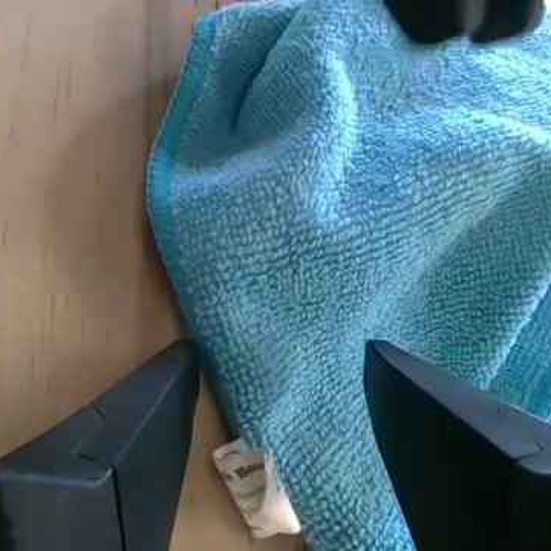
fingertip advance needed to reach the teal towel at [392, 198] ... 0.7 inches.
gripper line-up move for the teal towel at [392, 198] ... 1.0 inches right, 1.3 inches up.
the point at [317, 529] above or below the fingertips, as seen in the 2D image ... Below.
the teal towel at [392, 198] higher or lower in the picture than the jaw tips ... Higher.
